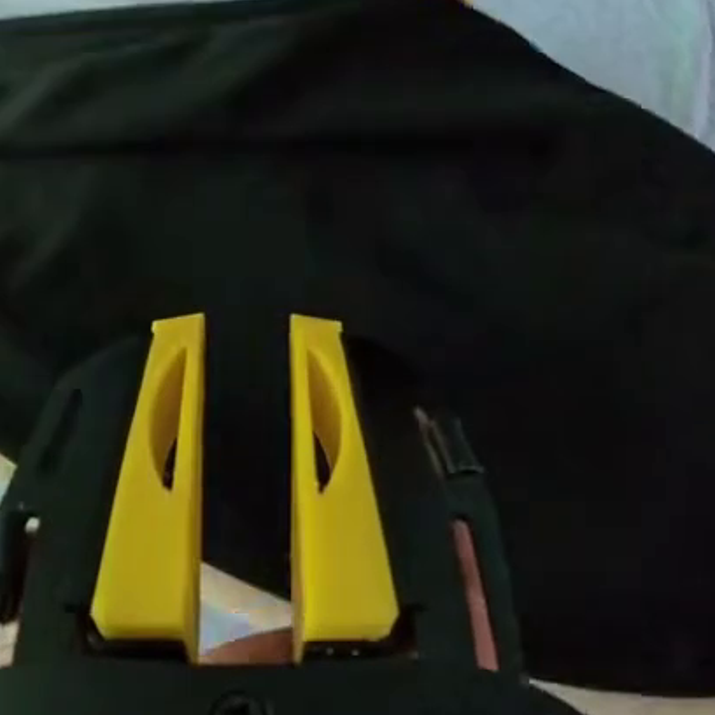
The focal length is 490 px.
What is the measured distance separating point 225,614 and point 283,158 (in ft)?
0.597

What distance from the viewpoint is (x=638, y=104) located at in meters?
0.238

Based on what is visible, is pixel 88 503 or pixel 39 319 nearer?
pixel 88 503

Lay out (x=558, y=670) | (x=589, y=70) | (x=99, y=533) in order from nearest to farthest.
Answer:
1. (x=99, y=533)
2. (x=558, y=670)
3. (x=589, y=70)

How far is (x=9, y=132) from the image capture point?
196 millimetres

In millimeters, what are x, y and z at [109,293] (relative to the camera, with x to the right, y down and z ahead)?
(-101, -27, 182)

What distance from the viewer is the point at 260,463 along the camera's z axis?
0.172 meters

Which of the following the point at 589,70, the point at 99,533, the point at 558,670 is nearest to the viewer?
the point at 99,533

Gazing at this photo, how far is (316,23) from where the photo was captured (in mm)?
207

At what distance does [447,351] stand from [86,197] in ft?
0.551

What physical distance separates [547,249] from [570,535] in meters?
0.106

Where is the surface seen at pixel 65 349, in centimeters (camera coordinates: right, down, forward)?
(-12.0, -0.3, 17.8)

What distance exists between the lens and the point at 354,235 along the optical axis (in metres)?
0.187

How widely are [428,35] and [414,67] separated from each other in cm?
2.4

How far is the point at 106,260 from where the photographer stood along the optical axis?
184 millimetres

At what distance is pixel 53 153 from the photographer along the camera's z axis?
0.633 ft

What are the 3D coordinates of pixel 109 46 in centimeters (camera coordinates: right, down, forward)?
(-12.6, -17.0, 20.8)

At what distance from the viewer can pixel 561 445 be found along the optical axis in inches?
6.87

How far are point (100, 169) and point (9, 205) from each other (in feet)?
0.173

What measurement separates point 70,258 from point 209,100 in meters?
0.096

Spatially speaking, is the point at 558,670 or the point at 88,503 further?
the point at 558,670

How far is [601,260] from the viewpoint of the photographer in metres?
0.184

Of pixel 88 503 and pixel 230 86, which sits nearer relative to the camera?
pixel 88 503
